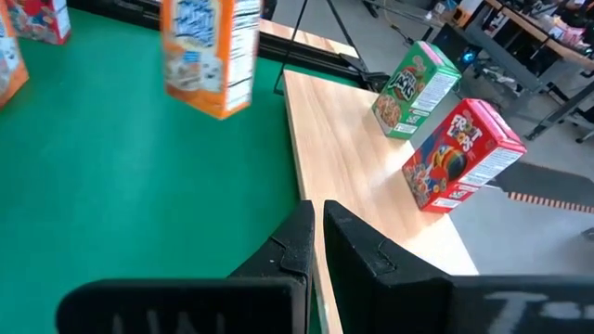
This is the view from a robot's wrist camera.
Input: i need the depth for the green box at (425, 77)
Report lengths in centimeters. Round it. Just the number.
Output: 39
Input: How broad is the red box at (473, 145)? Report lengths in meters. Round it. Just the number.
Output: 0.08
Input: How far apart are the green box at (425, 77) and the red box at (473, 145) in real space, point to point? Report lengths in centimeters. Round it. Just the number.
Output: 12
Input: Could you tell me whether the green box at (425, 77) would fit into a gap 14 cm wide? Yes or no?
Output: yes
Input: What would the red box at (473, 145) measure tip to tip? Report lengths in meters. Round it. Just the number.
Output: 0.13
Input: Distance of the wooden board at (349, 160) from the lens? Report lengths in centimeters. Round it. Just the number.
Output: 39
